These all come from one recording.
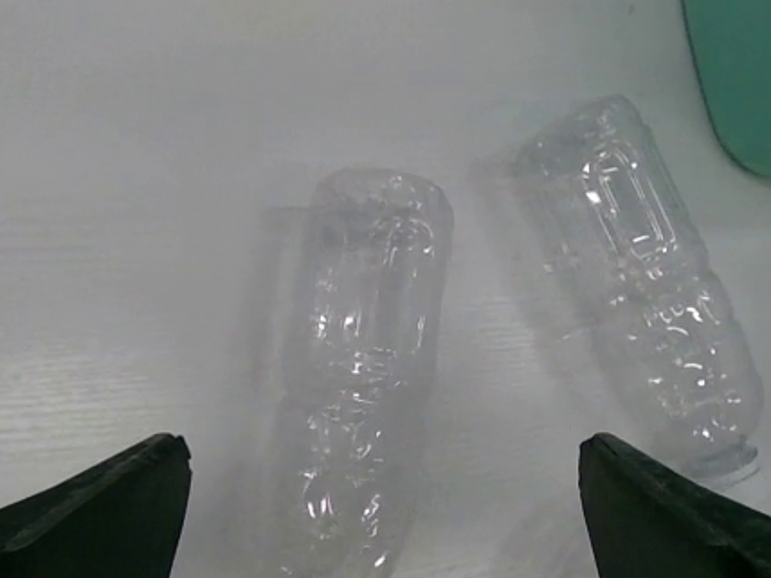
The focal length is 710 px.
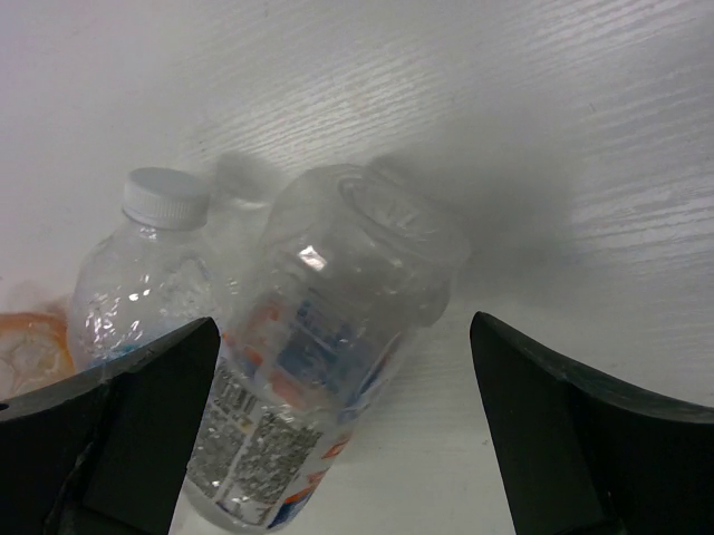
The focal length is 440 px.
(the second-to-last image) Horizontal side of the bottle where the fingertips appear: left
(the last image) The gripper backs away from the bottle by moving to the right.
